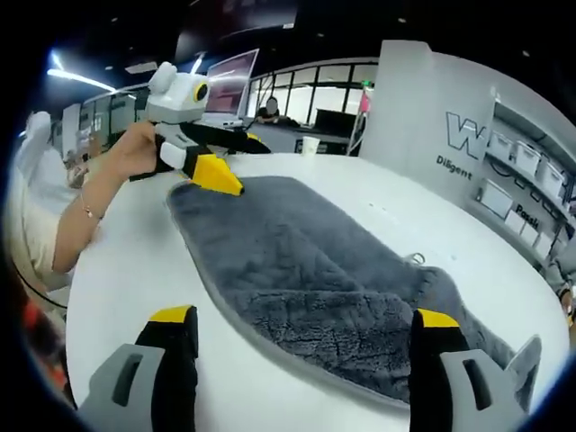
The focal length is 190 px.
closest between the spot at (194, 123) and the spot at (229, 369) ... the spot at (229, 369)
z offset the spot at (390, 118) from the spot at (184, 161) ... 2004 millimetres
camera range to the spot at (398, 85) ... 1856 millimetres
camera range to the spot at (288, 236) ... 258 millimetres
the spot at (201, 198) z-depth ... 311 millimetres
true distance the spot at (390, 118) to the spot at (194, 123) ... 2764 millimetres
